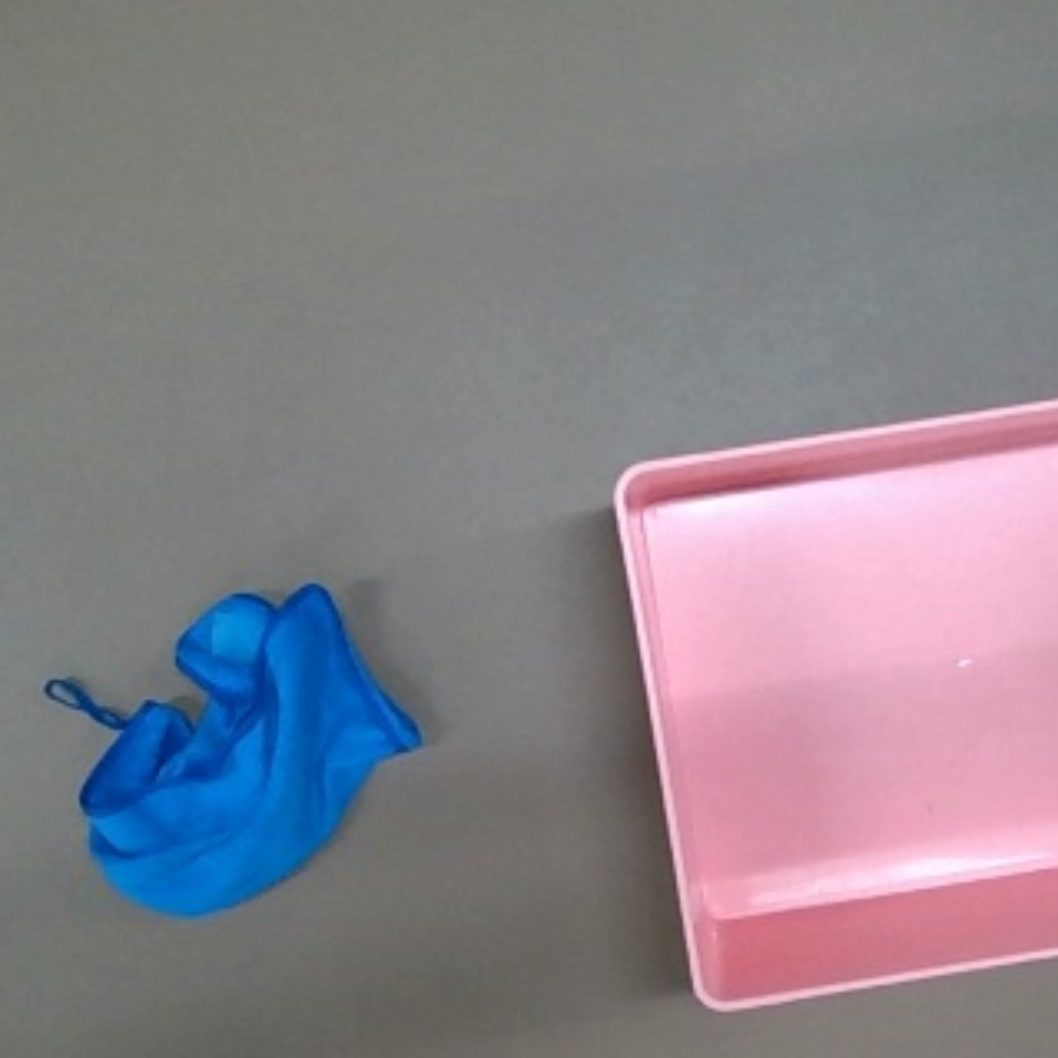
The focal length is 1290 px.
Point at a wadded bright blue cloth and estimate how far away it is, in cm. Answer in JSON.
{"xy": [203, 810], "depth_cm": 63.5}
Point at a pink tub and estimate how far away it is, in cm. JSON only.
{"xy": [1023, 684], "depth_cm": 65.1}
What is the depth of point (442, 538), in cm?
64.1
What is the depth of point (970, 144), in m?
0.612
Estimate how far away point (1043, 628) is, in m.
0.647
